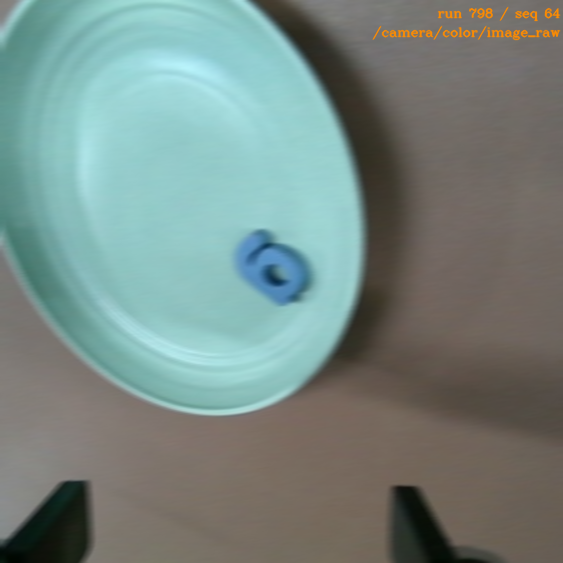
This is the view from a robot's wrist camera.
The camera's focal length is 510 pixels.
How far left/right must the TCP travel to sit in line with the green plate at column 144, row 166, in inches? left 2.0
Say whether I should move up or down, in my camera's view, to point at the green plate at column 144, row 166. up
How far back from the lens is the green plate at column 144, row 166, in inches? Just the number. 9.5
